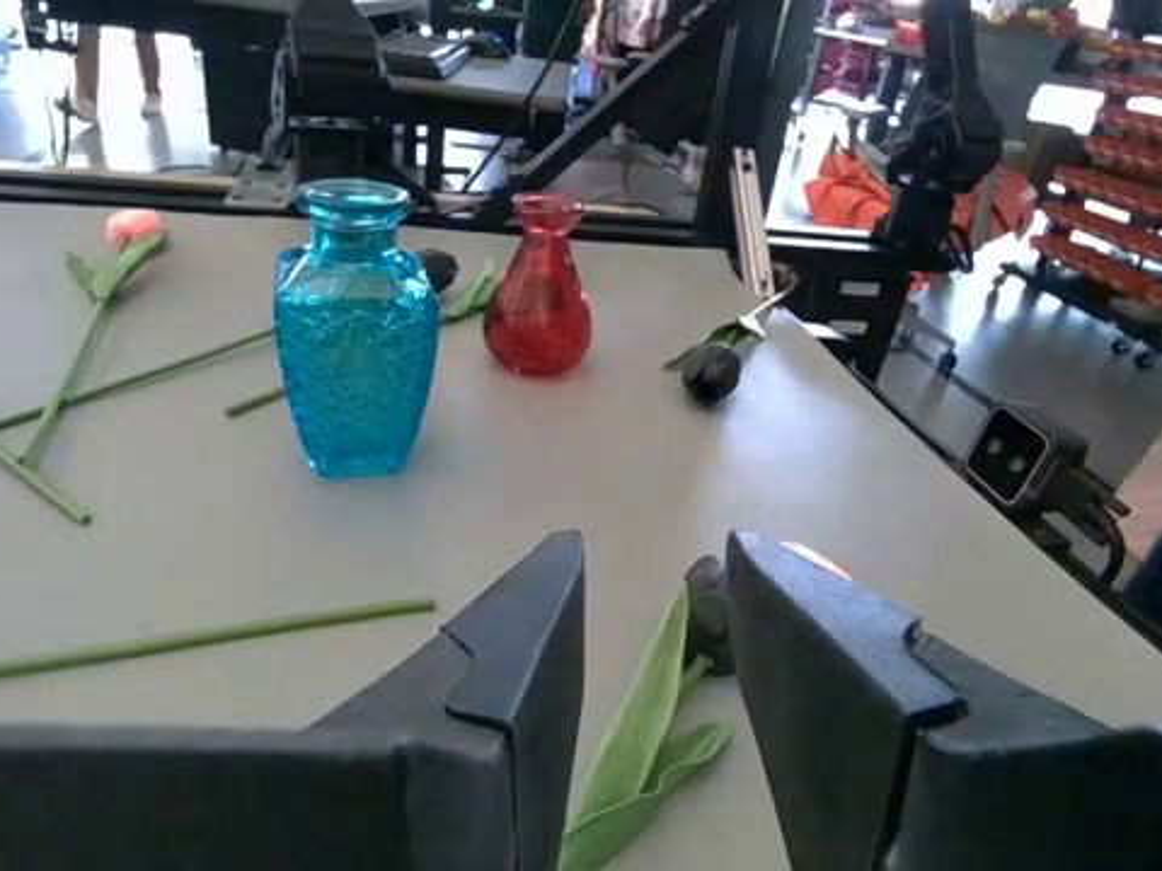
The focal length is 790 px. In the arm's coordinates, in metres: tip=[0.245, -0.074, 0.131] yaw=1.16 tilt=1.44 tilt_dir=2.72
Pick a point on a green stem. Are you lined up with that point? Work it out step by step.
Green stem: at (642, 729)
Spot straight below the gripper: below the image
Gap right in the image ~ 0.023 m
Gap up in the image ~ 0.087 m
Image right, in the arm's axes = (cos(yaw), sin(yaw)) = (cos(1.16), sin(1.16)) = (0.399, 0.917)
Image up, in the arm's axes = (-sin(yaw), cos(yaw)) = (-0.917, 0.399)
Move = gap right * image right + gap up * image up = 0.023 * (0.399, 0.917) + 0.087 * (-0.917, 0.399) = (-0.071, 0.056) m
Target = tip + move = (0.245, -0.074) + (-0.071, 0.056) = (0.174, -0.018) m
Length of the move = sqrt((-0.071)**2 + 0.056**2) = 0.090 m
Lined up (within 0.02 m)? 0.090 >= 0.02, so no
